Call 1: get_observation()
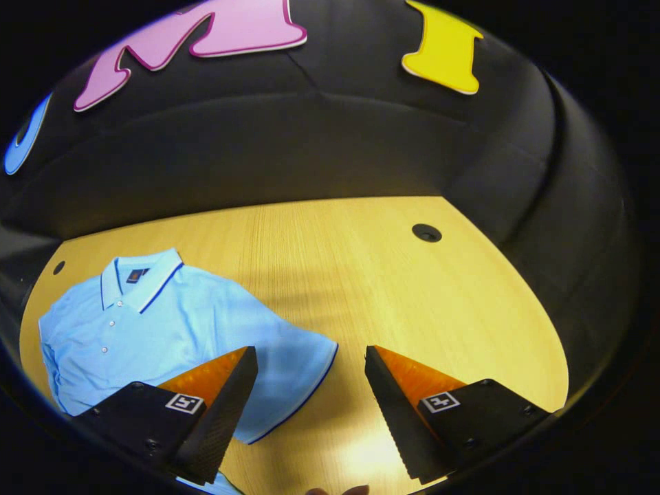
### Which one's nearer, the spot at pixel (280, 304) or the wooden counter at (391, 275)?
the spot at pixel (280, 304)

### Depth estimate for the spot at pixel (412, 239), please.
approx. 350 mm

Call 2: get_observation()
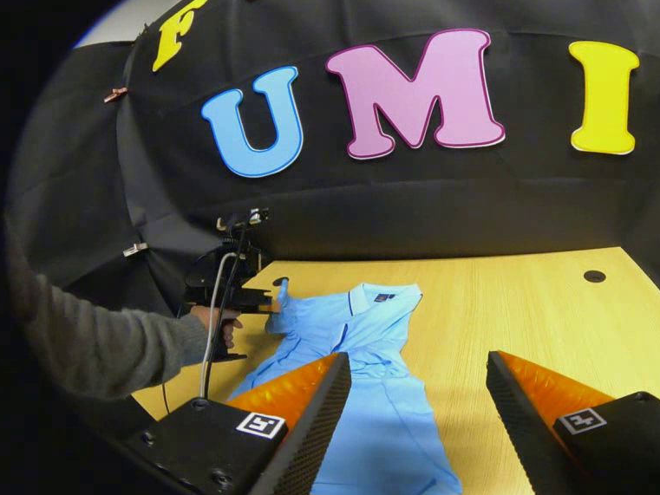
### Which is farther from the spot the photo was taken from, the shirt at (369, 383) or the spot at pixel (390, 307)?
the spot at pixel (390, 307)

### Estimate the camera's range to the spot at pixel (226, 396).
approx. 437 mm

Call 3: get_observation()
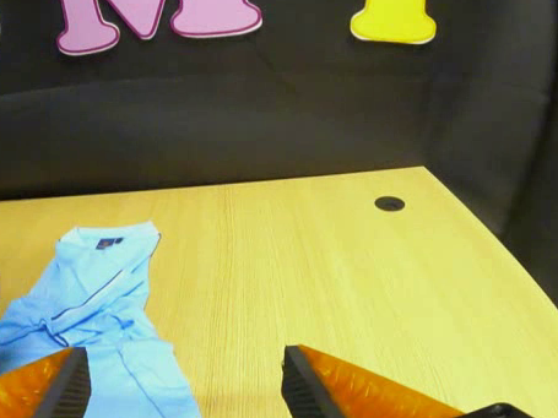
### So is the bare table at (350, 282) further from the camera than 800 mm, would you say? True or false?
false

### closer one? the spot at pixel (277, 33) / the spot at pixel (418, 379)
the spot at pixel (418, 379)

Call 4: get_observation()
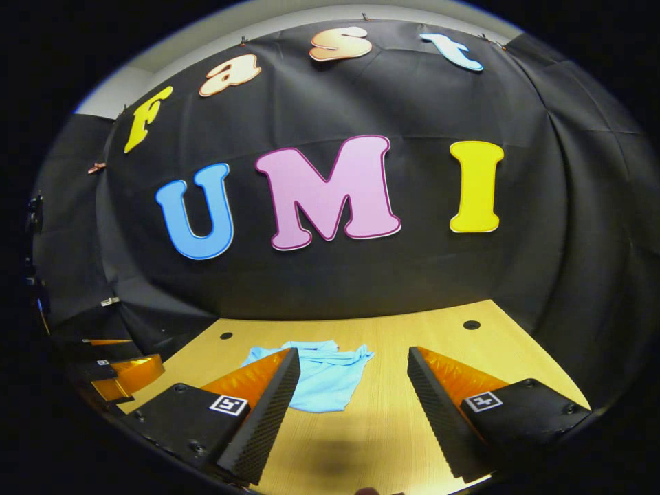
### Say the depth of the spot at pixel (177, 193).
approx. 581 mm

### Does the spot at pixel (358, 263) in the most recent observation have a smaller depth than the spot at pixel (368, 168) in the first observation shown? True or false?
false

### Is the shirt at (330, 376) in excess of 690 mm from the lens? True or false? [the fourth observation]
false

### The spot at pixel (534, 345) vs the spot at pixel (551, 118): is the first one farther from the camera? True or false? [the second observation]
false

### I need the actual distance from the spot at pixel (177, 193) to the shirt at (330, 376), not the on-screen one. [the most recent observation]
approx. 764 mm

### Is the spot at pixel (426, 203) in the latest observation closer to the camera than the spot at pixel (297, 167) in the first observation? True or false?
false

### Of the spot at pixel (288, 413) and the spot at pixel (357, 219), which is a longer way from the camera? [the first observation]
the spot at pixel (357, 219)

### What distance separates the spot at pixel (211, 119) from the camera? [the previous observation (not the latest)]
approx. 667 mm

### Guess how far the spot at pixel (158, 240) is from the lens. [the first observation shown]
approx. 317 mm

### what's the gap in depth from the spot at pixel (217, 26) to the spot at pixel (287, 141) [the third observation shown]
approx. 174 mm

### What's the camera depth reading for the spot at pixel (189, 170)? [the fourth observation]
approx. 574 mm

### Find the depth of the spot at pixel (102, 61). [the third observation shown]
approx. 552 mm

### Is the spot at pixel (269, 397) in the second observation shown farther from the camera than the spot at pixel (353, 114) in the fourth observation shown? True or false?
false

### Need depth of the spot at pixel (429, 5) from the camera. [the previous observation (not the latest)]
approx. 583 mm

